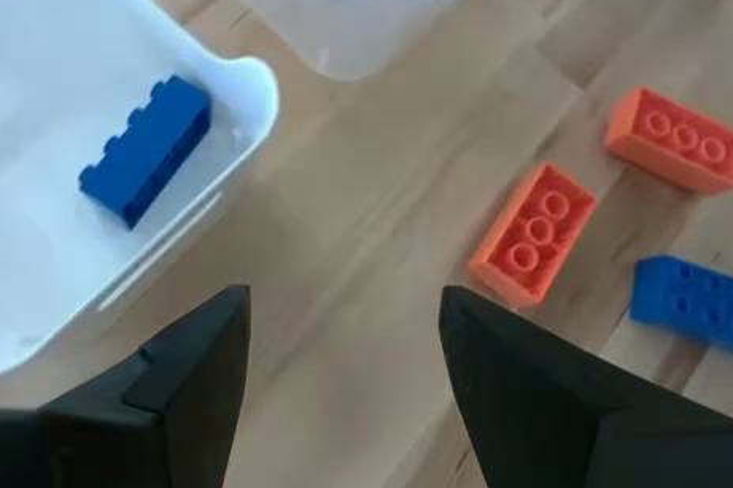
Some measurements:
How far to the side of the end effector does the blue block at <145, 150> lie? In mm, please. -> Left by 78 mm.
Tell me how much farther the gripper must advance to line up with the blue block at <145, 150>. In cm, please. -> 11.4 cm.
